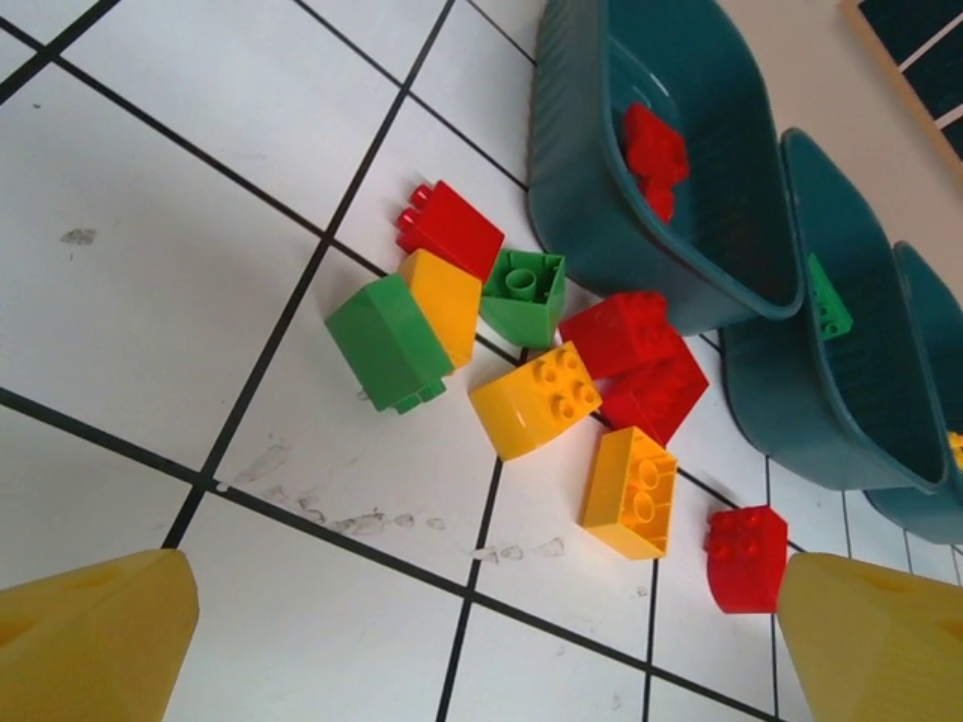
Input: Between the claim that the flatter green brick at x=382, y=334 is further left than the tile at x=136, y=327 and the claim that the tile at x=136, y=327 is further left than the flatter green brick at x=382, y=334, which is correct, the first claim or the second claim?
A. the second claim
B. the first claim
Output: A
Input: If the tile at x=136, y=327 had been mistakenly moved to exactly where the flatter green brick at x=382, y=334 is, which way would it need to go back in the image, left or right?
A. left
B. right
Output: A
